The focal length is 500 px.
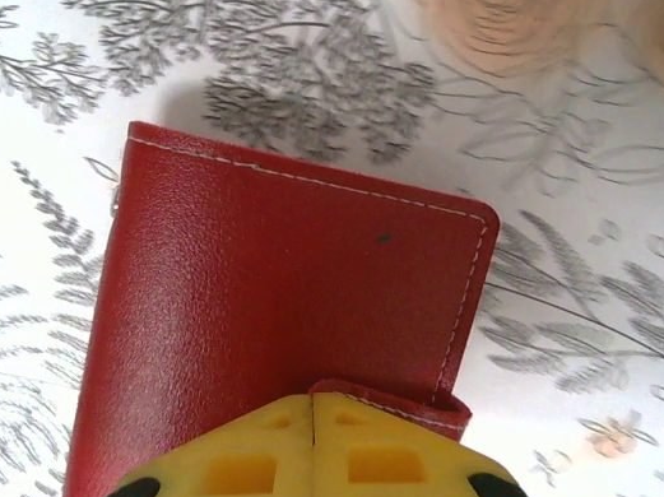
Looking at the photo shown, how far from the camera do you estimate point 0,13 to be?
98mm

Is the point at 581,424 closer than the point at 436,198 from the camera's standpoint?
No

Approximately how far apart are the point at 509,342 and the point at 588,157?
0.150 ft

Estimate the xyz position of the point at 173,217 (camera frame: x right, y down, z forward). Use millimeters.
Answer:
(-29, -6, 90)

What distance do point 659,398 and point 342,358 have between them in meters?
0.086

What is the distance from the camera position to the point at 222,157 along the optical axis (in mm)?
88

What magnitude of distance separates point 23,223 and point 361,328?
0.257ft

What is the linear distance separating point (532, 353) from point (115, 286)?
0.095 meters

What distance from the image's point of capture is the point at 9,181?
10.5 cm

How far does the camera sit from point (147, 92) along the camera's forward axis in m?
0.103

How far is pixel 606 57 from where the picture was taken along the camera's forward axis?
0.108 meters

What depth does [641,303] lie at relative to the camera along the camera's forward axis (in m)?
0.121

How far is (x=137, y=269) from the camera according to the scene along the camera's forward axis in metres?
0.092

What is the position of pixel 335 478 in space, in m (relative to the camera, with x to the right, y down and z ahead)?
(0.000, 0.029, 0.064)

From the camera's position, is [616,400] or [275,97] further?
[616,400]

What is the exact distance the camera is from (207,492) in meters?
0.066

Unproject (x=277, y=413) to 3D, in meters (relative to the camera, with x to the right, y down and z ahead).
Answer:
(-0.009, 0.027, 0.083)

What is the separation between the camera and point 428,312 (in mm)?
95

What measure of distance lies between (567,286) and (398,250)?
0.167 ft

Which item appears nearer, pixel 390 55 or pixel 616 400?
pixel 390 55

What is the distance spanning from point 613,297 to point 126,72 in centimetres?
12.2
